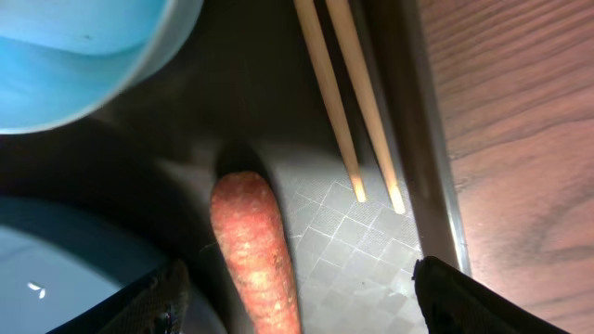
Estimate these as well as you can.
Input: To aim straight at the carrot at (244, 208), how far up or down in the end effector's frame should the gripper travel? In mm, please. Reply in plain English.
Output: The vertical component of the carrot at (244, 208)'s offset from the gripper axis, in the wrist image, is 7 mm up.
Input: How far do the fingertips need to slide left or right to match up with the light-blue bowl at (62, 75)? In mm, please. Reply in plain English.
Output: Taken left-right from the claw, the light-blue bowl at (62, 75) is located 83 mm to the left.
Input: need to line the fingers up with the carrot at (244, 208), which way, left or right? Reply in plain English.
Output: The carrot at (244, 208) is positioned to the gripper's left.
Input: How far in front of the end effector tip, along its axis, is the carrot at (244, 208)? In mm, please. Reply in plain English.
Output: The approach depth from the fingertips to the carrot at (244, 208) is about 27 mm.
Input: Compute the distance along the gripper's forward axis from the finger tips to the light-blue bowl at (62, 75). In mm, please. Reply in plain English.
Output: In the pointing direction, the distance still to close between the jaws and the light-blue bowl at (62, 75) is 39 mm.
Input: how far up or down should you move the gripper, in its own frame, to line up on the light-blue bowl at (62, 75)? In mm, please. Reply in plain English.
Output: The end-effector-frame vertical offset from the gripper line to the light-blue bowl at (62, 75) comes out to 55 mm up.
